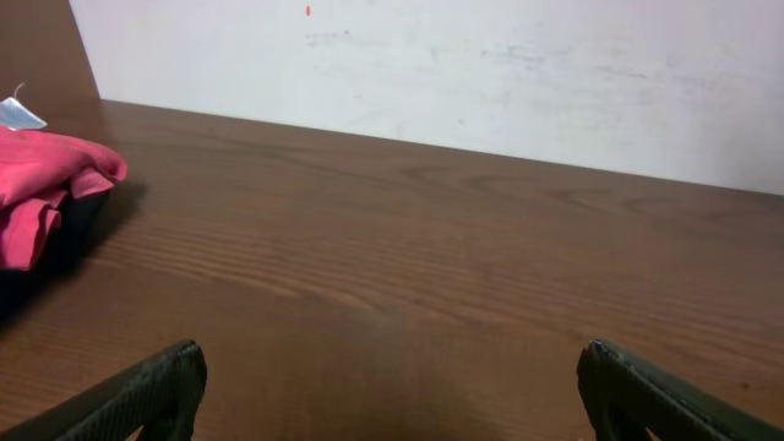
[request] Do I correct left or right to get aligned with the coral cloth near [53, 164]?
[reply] Easy: left.
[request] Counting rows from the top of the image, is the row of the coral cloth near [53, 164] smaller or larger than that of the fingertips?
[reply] The row number is smaller for the coral cloth near [53, 164].
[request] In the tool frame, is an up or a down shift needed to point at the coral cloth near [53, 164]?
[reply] Go down.
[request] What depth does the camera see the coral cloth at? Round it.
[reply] It's 12 inches away.
